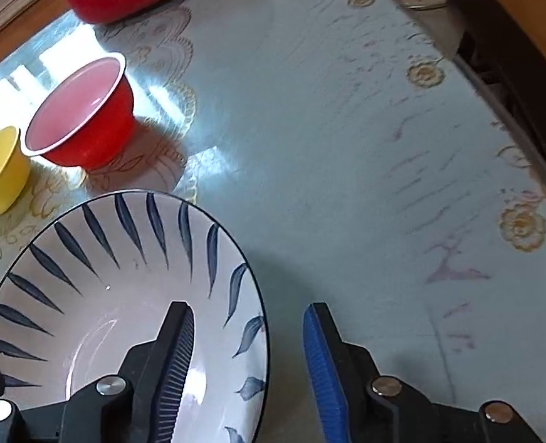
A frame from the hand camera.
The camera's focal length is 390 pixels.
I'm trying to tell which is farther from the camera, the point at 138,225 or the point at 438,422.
The point at 138,225.

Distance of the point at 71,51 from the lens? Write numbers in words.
Fifty-two centimetres.

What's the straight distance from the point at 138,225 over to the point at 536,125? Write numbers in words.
Sixty-five centimetres.

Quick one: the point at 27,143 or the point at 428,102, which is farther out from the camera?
The point at 27,143.

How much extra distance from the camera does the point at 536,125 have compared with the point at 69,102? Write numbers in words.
Twenty-two centimetres.

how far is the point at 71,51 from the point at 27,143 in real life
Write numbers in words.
Thirty-four centimetres.

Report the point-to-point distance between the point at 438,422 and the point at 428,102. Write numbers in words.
Twenty-one centimetres.

